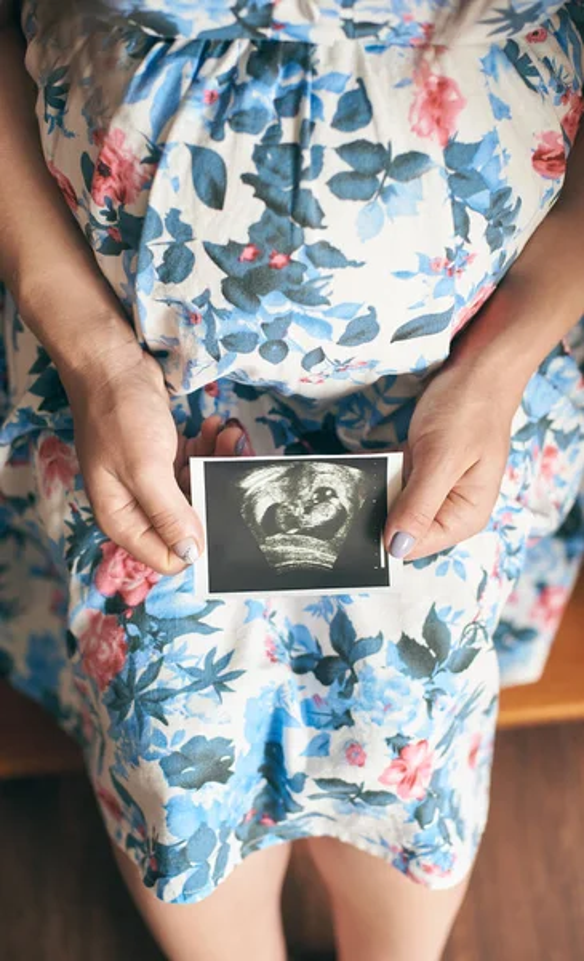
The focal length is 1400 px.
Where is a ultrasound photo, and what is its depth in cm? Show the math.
Position in the image: (295, 524)
Edge pixels: (205, 529), (386, 516)
Span in the image = sqrt((386 - 205)**2 + (529 - 516)**2) = 181 px
Actual span ~ 9.6 cm
Distance from the camera = focal length * actual span / span in the image = 1400 * 9.6 / 181 = 74.3 cm
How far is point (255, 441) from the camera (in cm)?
80.6
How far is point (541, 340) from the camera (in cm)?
77.8
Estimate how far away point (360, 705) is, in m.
0.764
